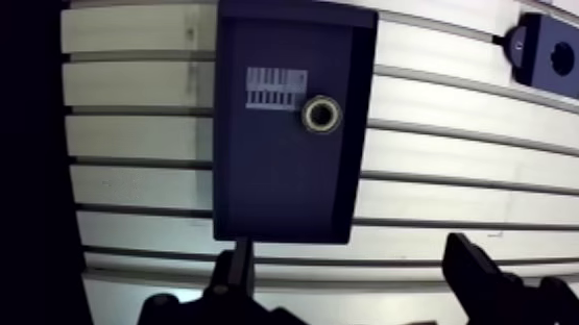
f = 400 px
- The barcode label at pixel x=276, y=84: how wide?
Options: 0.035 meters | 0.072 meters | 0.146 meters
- 0.035 meters
